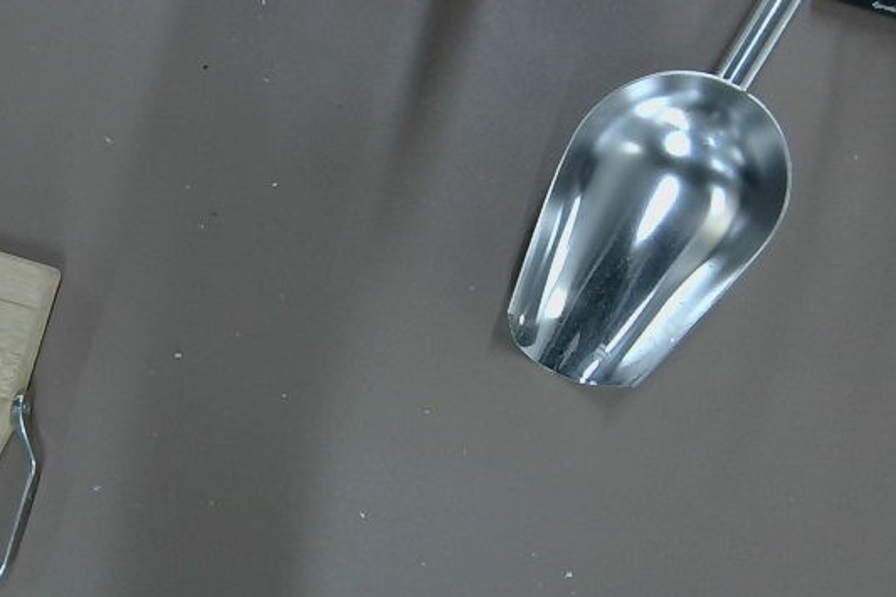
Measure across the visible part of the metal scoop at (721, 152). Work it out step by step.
Actual span ≈ 8.3 cm
Opposite edges: (641, 80), (783, 208)
Span in the image = √((783 − 641)² + (208 − 80)²) = 191 px
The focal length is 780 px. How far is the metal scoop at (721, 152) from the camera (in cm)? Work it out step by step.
Depth = focal length × actual span / span in the image = 780 × 8.3 / 191 = 33.9 cm
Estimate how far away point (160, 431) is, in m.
0.377
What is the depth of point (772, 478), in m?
0.371
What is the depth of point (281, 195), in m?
0.381
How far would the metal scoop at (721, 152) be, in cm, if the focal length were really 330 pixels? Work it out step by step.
Depth = focal length × actual span / span in the image = 330 × 8.3 / 191 = 14.3 cm
